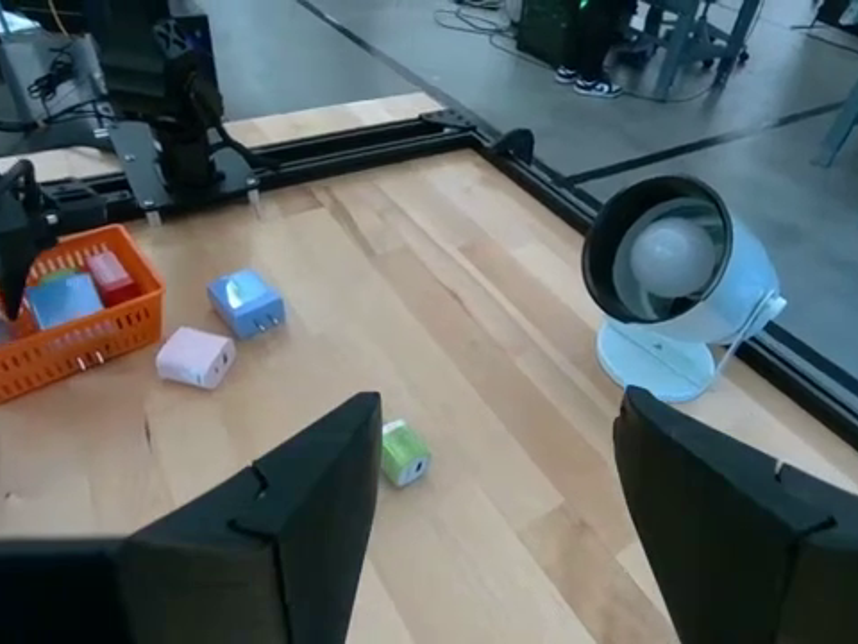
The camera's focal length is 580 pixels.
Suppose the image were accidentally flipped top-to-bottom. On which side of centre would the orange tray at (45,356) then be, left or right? Left
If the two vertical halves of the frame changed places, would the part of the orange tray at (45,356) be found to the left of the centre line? No
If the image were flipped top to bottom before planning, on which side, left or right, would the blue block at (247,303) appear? Left
